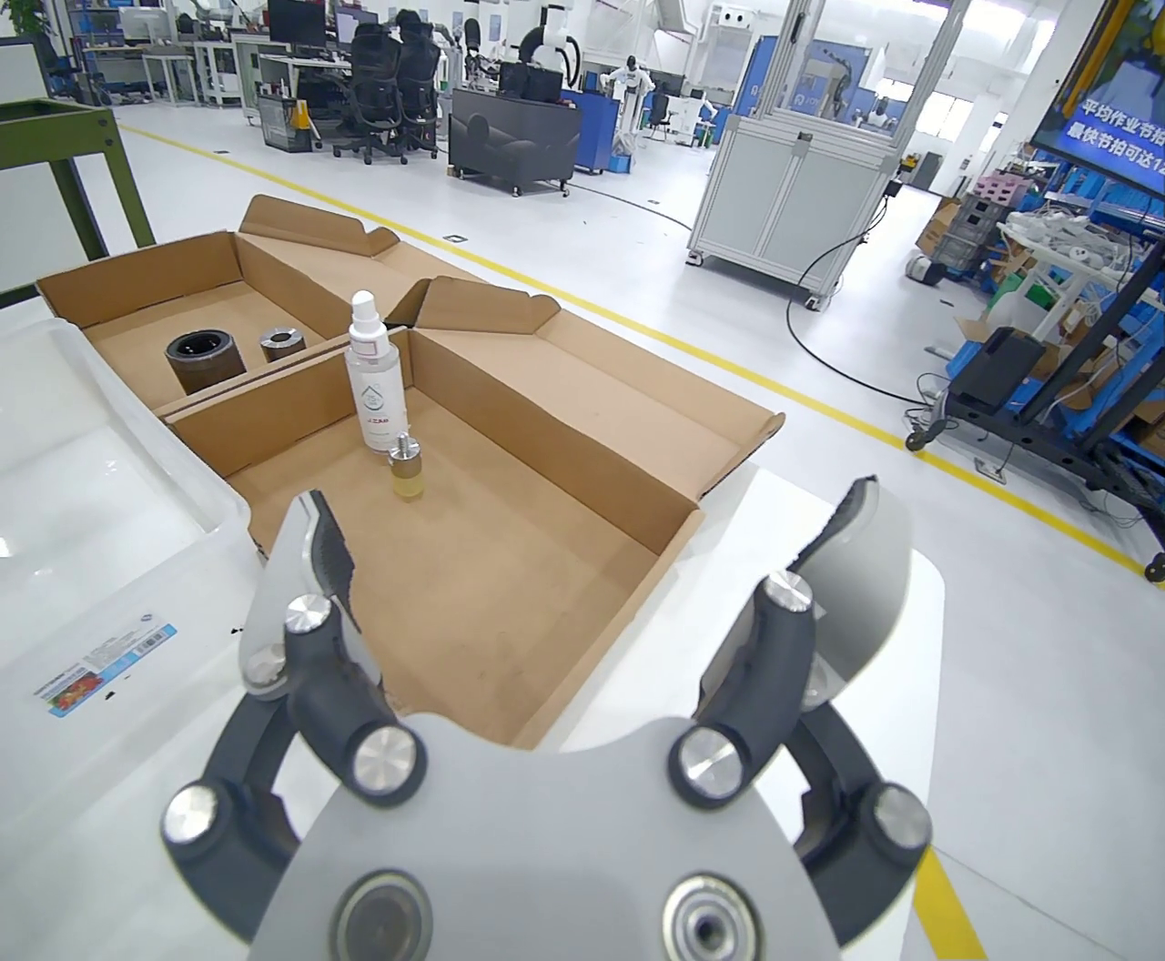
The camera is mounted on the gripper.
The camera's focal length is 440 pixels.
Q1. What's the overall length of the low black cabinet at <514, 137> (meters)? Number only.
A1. 1.05

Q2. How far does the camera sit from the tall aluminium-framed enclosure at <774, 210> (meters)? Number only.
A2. 2.51

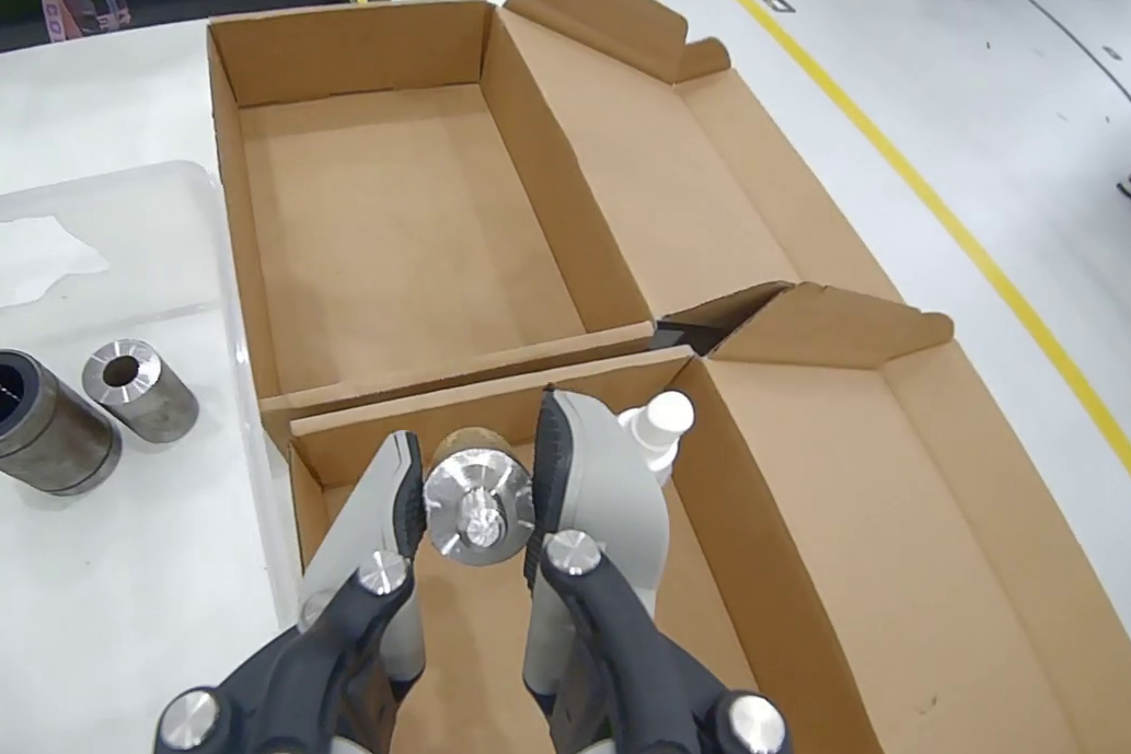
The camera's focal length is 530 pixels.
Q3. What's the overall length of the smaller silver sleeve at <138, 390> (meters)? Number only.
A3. 0.06

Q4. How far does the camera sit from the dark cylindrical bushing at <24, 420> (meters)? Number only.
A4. 0.22

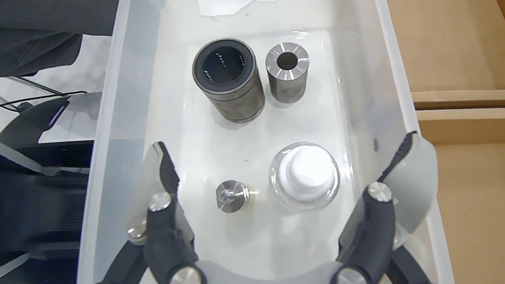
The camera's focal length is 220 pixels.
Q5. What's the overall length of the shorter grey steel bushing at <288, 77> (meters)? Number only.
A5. 0.06

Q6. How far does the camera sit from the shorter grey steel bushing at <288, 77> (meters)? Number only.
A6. 0.19

